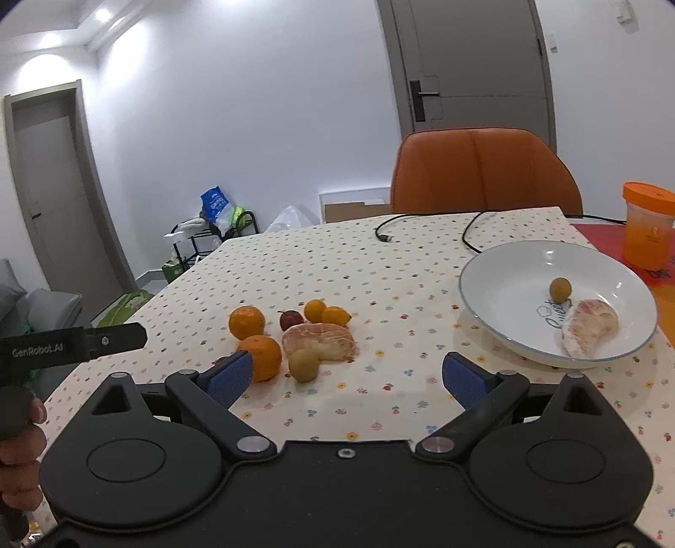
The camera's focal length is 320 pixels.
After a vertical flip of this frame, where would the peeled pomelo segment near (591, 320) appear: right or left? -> right
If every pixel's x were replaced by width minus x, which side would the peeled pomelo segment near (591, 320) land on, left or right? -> left
